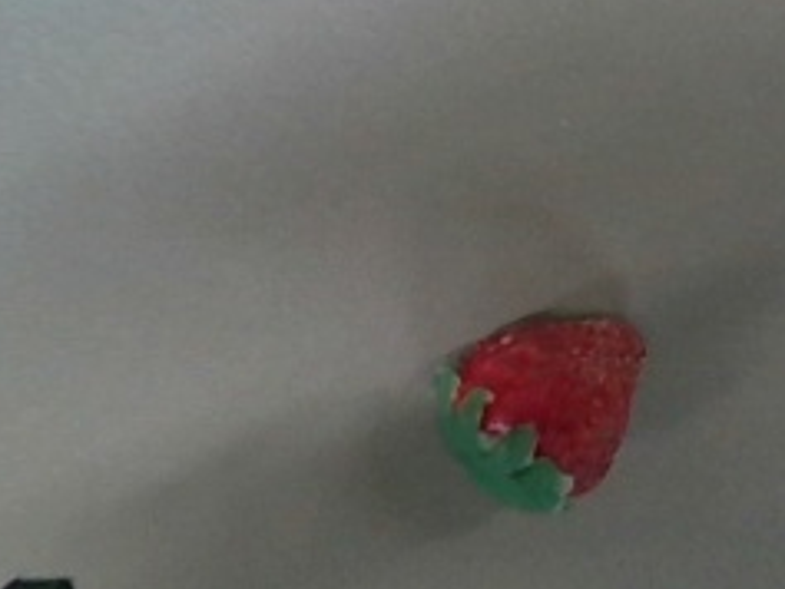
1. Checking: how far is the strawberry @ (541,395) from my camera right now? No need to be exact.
It's roughly 0.20 m from the lens.
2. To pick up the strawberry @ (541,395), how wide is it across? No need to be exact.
About 0.03 m across.
